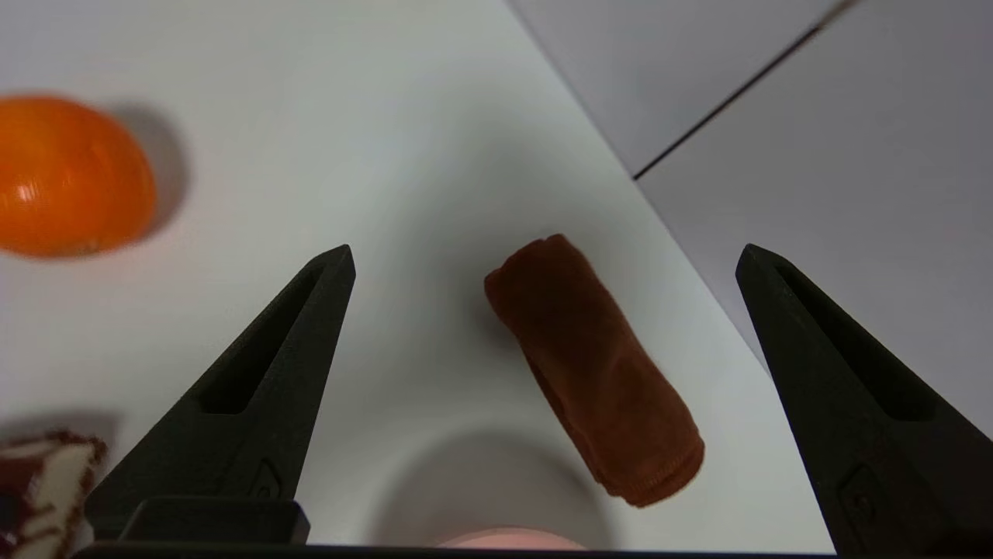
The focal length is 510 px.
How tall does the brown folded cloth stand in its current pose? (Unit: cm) 6.1 cm
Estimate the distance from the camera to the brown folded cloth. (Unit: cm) 27.0 cm
